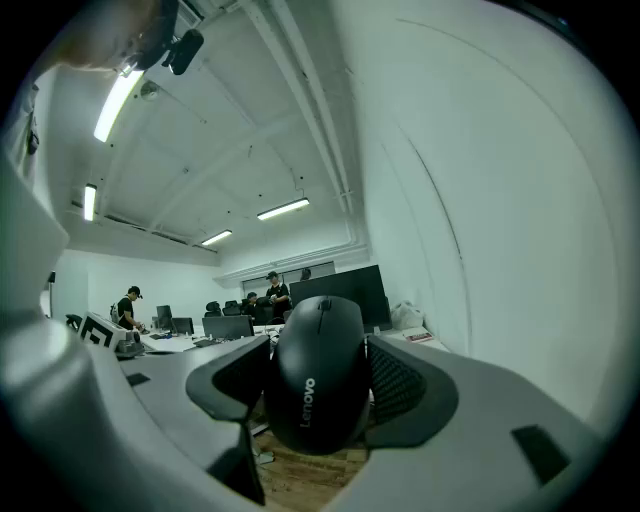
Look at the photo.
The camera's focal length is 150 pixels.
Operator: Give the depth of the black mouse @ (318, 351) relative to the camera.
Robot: approximately 0.3 feet
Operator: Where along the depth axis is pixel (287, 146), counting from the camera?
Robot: approximately 6.8 feet
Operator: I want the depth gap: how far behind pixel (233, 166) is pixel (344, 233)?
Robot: approximately 4.6 feet
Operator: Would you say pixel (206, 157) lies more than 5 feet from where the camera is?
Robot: yes
